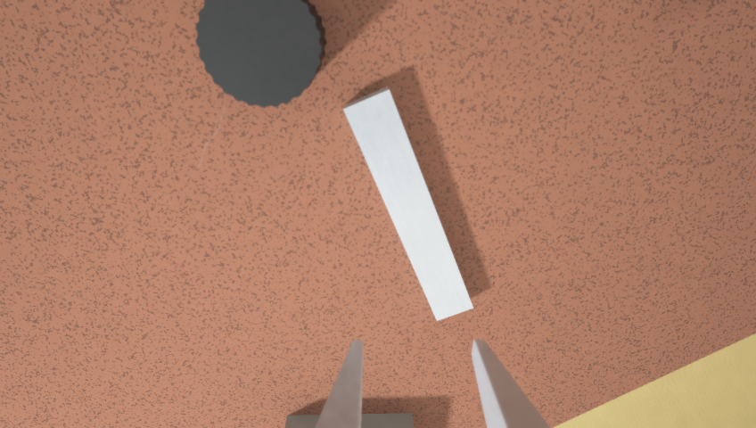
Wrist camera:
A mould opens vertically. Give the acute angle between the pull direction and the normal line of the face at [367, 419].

90 degrees.

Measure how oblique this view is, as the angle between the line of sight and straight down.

26 degrees.

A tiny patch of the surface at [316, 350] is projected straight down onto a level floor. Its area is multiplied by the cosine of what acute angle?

0 degrees.

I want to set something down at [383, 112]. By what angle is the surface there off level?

0 degrees.

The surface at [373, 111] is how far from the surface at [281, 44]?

4 centimeters.

